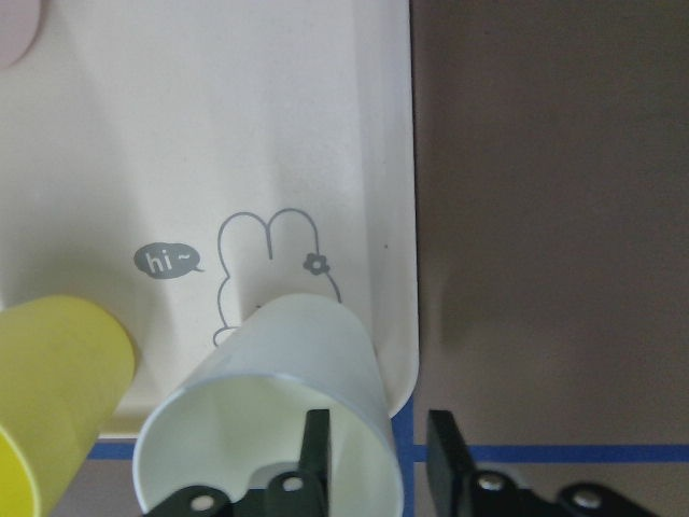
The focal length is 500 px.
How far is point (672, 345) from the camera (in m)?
0.208
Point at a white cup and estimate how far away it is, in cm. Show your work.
Position in the image: (299, 355)
Opposite edges: (160, 405), (385, 405)
Apparent span = 385 - 160 = 225 px
True span ≈ 7.0 cm
Depth = focal length × true span / apparent span = 500 × 7.0 / 225 = 15.6 cm
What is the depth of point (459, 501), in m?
0.116
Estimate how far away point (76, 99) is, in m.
0.190
